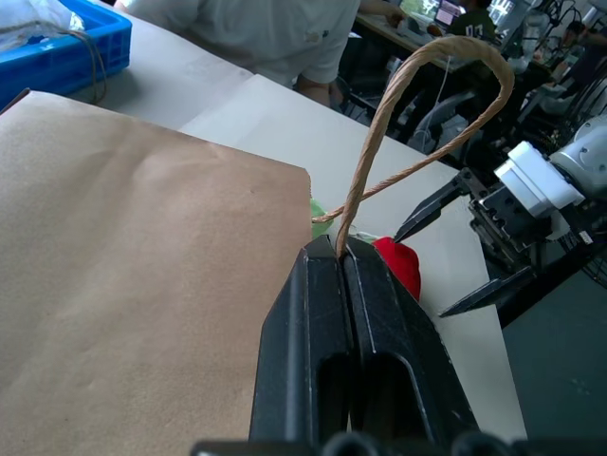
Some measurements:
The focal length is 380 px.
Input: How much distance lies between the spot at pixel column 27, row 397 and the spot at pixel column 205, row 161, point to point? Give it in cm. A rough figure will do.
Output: 11 centimetres
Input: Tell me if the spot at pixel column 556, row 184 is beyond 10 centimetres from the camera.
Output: yes
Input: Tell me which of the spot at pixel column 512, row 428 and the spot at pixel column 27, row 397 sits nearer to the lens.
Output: the spot at pixel column 27, row 397
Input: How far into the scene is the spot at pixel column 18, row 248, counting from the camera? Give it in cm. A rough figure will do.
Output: 12 centimetres
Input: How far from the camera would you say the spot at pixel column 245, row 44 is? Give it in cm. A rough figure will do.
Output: 75 centimetres
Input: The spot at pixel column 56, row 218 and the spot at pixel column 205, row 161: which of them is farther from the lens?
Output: the spot at pixel column 205, row 161
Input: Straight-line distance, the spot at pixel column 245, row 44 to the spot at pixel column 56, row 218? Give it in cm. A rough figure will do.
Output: 73 centimetres
